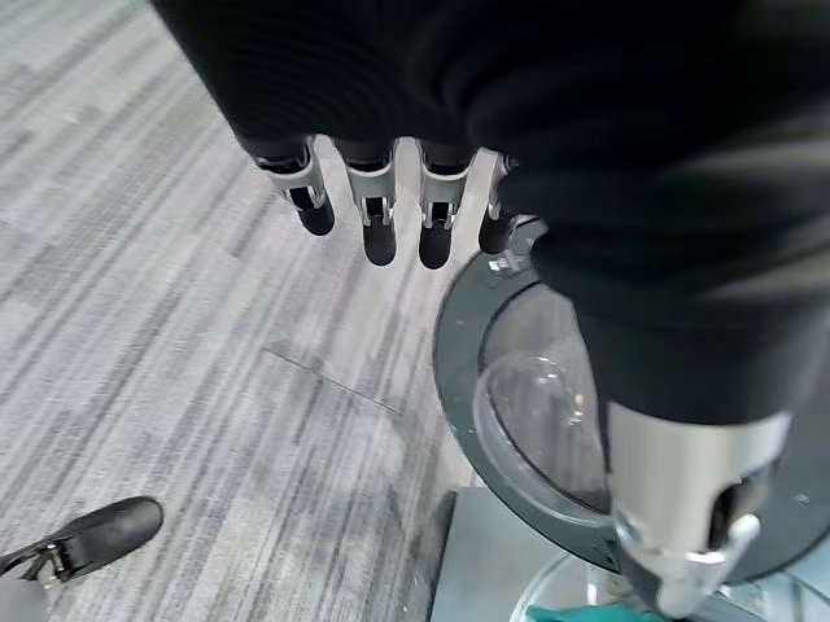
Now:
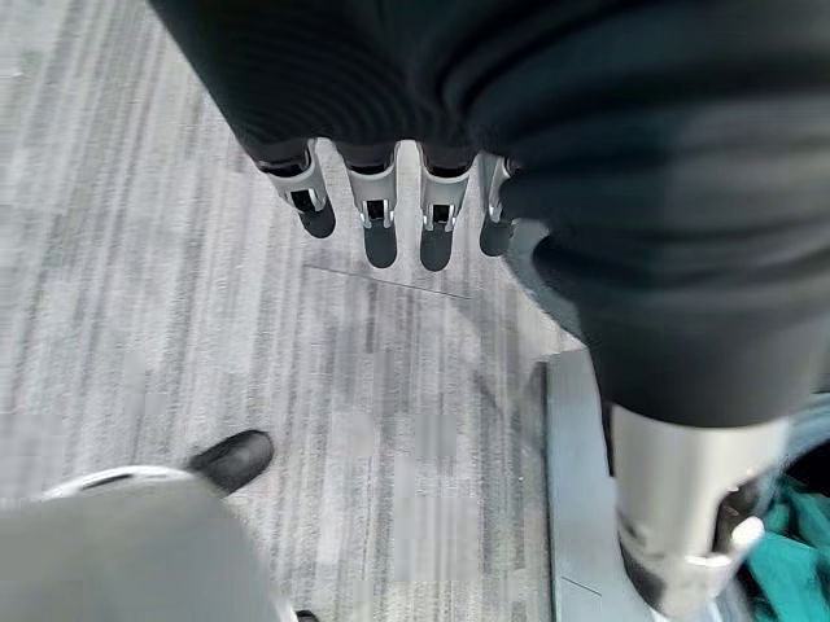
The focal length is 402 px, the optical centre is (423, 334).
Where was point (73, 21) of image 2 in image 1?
[137, 97]
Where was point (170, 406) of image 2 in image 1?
[76, 451]
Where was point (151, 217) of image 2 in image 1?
[137, 270]
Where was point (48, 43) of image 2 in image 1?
[112, 106]
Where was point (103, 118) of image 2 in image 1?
[130, 179]
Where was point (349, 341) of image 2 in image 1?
[280, 429]
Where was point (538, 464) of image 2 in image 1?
[426, 598]
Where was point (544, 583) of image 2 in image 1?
out of view
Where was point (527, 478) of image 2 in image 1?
[411, 611]
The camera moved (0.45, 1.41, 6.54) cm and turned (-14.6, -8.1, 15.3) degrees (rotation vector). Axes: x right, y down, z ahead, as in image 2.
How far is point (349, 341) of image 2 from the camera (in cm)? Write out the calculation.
Same point in image 1: (280, 429)
Lens distortion: small
Without the rotation = (280, 429) rotated by (14.6, 8.1, -15.3) degrees = (359, 349)
Shift in x = 359 - 349 = 10 px
Pixels from centre = 359 - 423 = -64 px
Depth = (focal length * move right - pixels from centre * move ahead) / shift = (402 * 0.45 - (-64) * 6.54) / 10 = (180.9 - (-418.56)) / 10 = 599.46 / 10 = 59.9 cm
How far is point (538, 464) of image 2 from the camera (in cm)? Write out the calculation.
Same point in image 1: (426, 598)
Lens distortion: small
Without the rotation = (426, 598) rotated by (14.6, 8.1, -15.3) degrees = (530, 459)
Shift in x = 530 - 538 = -8 px, too small to triangulate
Estimated depth ≈ 68.7 cm
